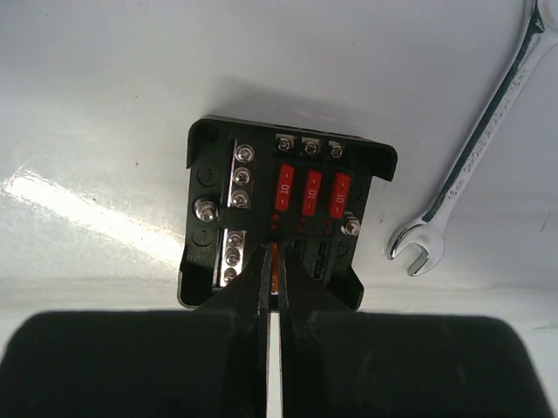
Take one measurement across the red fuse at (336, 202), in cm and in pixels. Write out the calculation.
Physical size: about 2.0 cm
Endpoints: (333, 218), (343, 174)
Size in pixels = sqrt((343 - 333)^2 + (218 - 174)^2) = 45 px
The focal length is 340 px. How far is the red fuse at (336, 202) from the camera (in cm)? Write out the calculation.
Depth = focal length * physical size / size in pixels = 340 * 2.0 / 45 = 15.1 cm
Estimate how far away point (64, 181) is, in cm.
16.1
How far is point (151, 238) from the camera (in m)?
0.176
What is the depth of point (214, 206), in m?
0.150
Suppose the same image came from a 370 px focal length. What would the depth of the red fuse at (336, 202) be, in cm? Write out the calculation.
Depth = focal length * physical size / size in pixels = 370 * 2.0 / 45 = 16.4 cm
